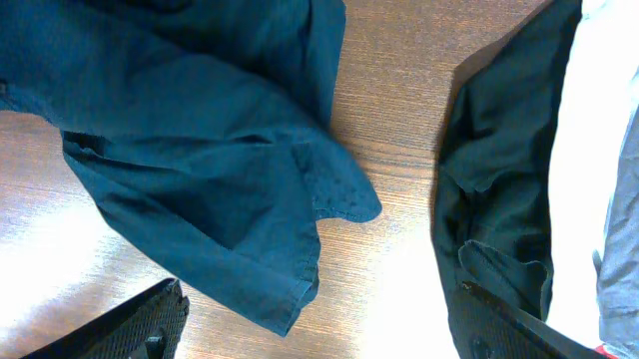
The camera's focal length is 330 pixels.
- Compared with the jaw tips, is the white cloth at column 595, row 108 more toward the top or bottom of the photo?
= top
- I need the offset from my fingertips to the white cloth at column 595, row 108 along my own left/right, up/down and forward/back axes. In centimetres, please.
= 22 to the right, 2 up and 18 forward
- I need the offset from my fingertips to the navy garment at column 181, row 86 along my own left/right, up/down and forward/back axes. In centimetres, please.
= 11 to the left, 3 up and 19 forward
